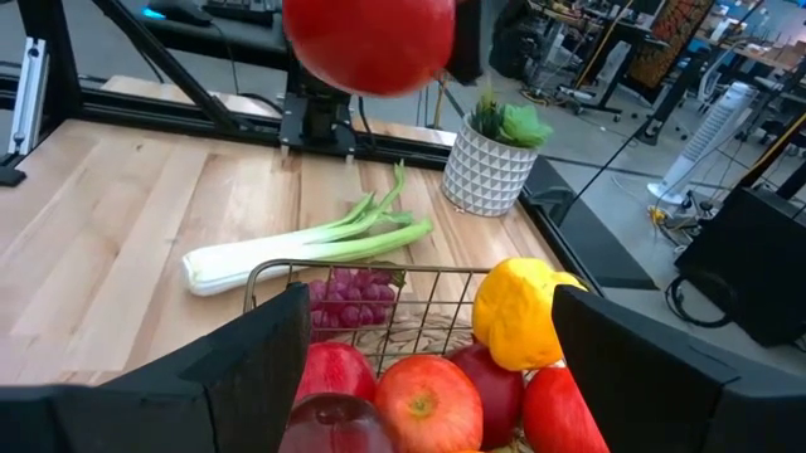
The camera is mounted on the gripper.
Which is safer from a crop that removes the top part of the photo, the dark red apple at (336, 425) or the yellow pepper at (513, 326)?
the dark red apple
If a waterline drawn on the image rose steadily from its bottom edge, which of the yellow pepper at (513, 326) or the dark red apple would it reach last?
the yellow pepper
Which direction in the camera image, left or right, would you advise sending the gripper so it ends up nearer the dark red apple?
left
Between the dark red apple and the yellow pepper at (513, 326), which would max() with key set to pixel x return, the dark red apple or the yellow pepper at (513, 326)?
the yellow pepper
